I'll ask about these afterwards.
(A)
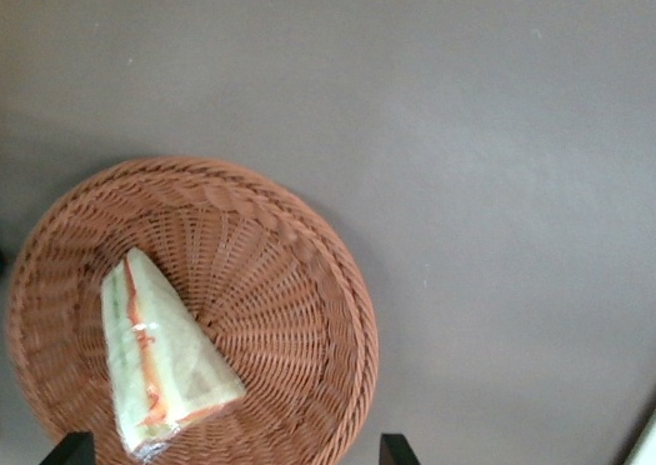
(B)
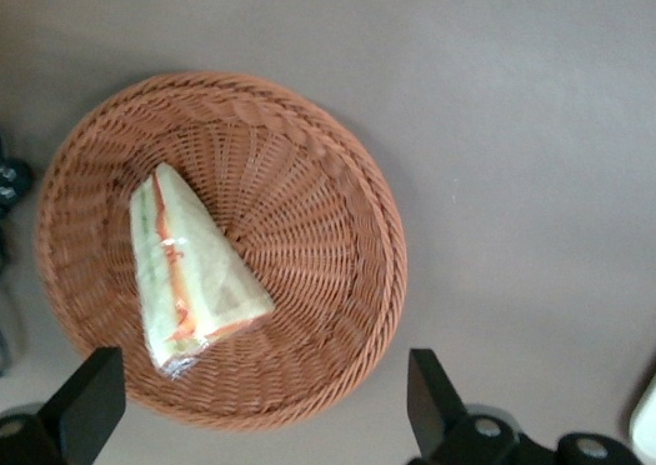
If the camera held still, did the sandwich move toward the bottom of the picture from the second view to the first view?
yes
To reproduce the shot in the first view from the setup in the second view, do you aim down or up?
up
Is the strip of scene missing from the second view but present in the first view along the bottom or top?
top
